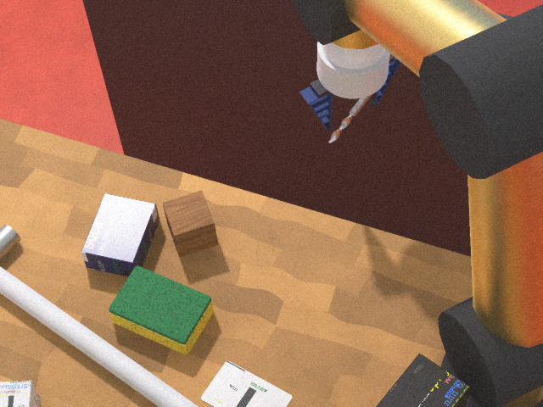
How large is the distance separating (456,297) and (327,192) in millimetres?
543

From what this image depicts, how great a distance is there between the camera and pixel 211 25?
171.1 cm

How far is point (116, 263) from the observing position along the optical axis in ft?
4.751

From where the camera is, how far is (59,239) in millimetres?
1504

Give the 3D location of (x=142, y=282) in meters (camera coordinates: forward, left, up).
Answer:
(1.427, 0.144, -0.089)

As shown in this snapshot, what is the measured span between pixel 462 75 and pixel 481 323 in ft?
1.082

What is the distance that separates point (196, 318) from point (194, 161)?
0.652 meters

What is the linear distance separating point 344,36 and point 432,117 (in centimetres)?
21.4

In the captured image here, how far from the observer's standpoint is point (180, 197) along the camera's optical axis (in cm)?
146.8

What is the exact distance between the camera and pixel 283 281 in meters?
1.454

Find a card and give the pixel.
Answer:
(243, 390)

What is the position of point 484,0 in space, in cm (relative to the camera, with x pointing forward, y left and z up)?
(247.8, -41.4, 39.6)

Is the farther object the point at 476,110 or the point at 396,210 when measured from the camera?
the point at 396,210

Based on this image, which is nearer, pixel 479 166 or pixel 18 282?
pixel 479 166

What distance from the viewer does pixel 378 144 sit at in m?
1.791

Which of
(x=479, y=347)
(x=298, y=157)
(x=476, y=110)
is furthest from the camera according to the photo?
(x=298, y=157)

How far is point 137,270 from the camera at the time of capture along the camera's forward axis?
1.436 meters

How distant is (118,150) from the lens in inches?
91.77
